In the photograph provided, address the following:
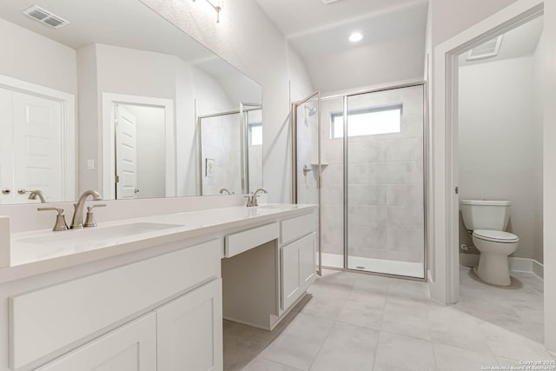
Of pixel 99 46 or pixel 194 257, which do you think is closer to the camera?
pixel 194 257

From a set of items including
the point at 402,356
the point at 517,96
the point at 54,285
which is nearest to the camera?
the point at 54,285

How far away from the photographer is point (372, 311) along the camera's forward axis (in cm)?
194

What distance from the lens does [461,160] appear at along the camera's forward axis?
3.02 meters

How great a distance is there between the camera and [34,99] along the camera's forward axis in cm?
96

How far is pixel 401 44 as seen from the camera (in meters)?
2.91

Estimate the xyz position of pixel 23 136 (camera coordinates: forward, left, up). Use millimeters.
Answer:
(921, 882, 168)

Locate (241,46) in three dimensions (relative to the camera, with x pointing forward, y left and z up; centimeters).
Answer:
(215, 29, 112)

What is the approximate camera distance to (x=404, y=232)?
2.99m

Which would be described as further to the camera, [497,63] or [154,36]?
[497,63]

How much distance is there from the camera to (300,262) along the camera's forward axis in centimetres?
190

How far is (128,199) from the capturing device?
1.28 metres

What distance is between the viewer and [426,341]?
154 cm

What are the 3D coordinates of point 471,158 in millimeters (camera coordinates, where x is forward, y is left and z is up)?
(2973, -2160, 301)

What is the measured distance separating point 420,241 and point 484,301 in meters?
0.88

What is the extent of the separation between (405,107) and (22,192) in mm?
3119

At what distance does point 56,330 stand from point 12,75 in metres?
0.87

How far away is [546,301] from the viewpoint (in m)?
1.46

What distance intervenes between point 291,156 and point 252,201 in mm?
1004

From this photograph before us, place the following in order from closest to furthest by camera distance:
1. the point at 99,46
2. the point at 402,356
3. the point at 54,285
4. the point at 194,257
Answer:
1. the point at 54,285
2. the point at 194,257
3. the point at 99,46
4. the point at 402,356

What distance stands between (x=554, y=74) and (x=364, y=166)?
1.81m

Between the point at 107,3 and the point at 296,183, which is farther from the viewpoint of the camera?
the point at 296,183

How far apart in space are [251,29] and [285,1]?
0.42m
